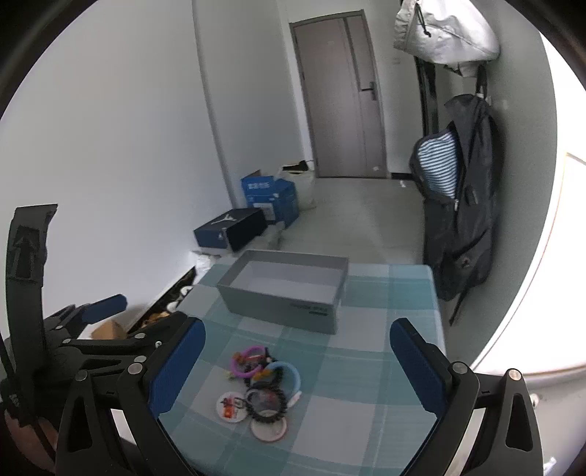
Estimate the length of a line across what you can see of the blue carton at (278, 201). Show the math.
Actual size ~ 39.5 cm
Edges: (244, 194), (298, 206)
Apparent size = sqrt((298 - 244)**2 + (206 - 194)**2) = 55 px
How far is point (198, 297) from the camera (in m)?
0.398
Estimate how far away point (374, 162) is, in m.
2.228
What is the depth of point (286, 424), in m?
0.194
